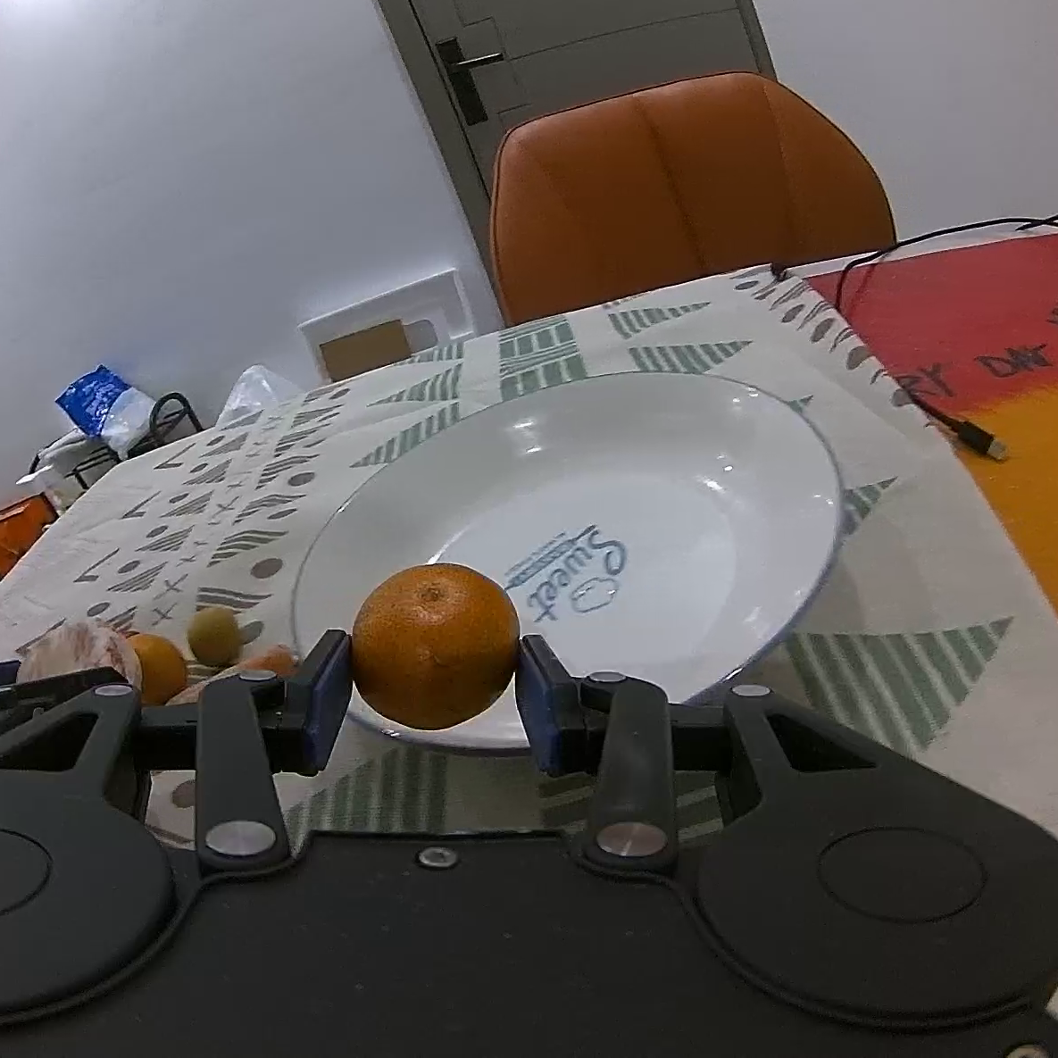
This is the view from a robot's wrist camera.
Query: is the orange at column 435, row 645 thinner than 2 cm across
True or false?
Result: False.
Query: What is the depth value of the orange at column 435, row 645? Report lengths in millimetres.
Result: 124 mm.
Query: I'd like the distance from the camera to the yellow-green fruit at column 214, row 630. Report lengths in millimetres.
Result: 293 mm.
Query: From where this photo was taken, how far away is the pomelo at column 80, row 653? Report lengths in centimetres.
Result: 21.7 cm.
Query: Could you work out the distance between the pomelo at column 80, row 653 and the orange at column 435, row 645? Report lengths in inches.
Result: 6.5 in.
